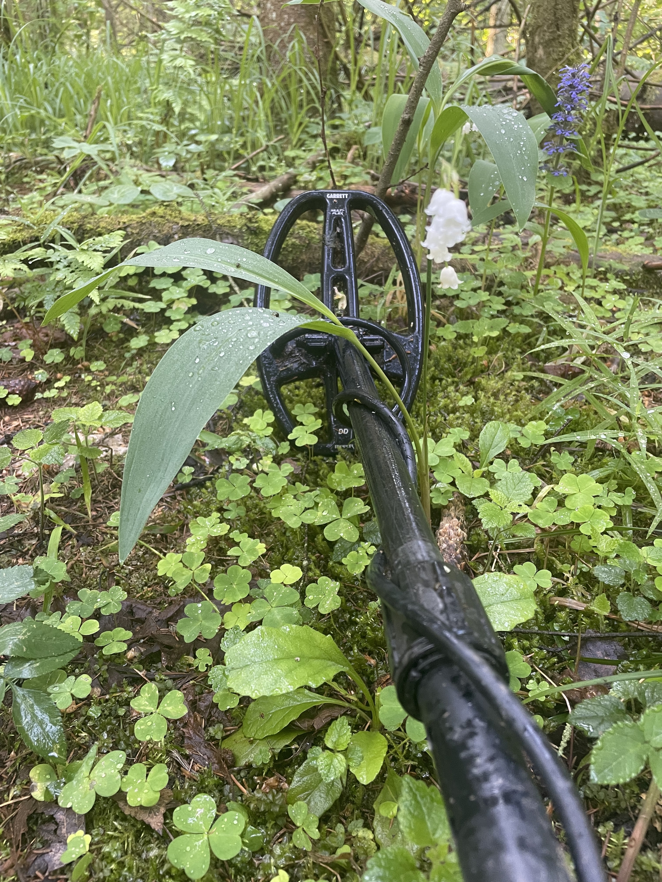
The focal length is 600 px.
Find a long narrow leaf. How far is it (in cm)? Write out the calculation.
Location: (202, 260)
Edge pixels: (57, 300), (305, 286)
Apparent size = sqrt((305 - 57)**2 + (300 - 286)**2) = 248 px
Physical size ~ 15.4 cm
Depth = focal length * physical size / apparent size = 600 * 15.4 / 248 = 37.3 cm
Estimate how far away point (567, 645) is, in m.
0.426
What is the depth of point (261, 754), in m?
0.383
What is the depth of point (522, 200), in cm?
43.6
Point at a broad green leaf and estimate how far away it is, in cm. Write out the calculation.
Location: (188, 404)
Edge pixels: (119, 555), (254, 256)
Apparent size = sqrt((254 - 119)**2 + (555 - 256)**2) = 328 px
Physical size ~ 17.4 cm
Depth = focal length * physical size / apparent size = 600 * 17.4 / 328 = 31.8 cm
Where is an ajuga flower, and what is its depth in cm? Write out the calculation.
Location: (568, 111)
Edge pixels: (554, 174), (580, 64)
Apparent size = sqrt((580 - 554)**2 + (174 - 64)**2) = 113 px
Physical size ~ 12.5 cm
Depth = focal length * physical size / apparent size = 600 * 12.5 / 113 = 66.4 cm
